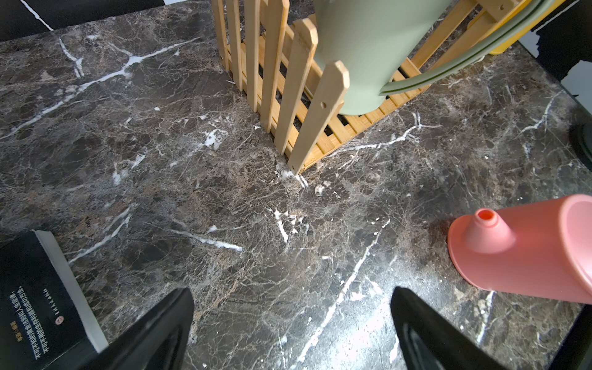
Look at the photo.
- Side offset from my fingertips to the pink container located at (x=528, y=246)? In inches, please.
- 9.2 inches right
- In the direction the fingers point, how far is the pink container located at (x=528, y=246) ahead of the jaws? In inches, please.
- ~3.6 inches
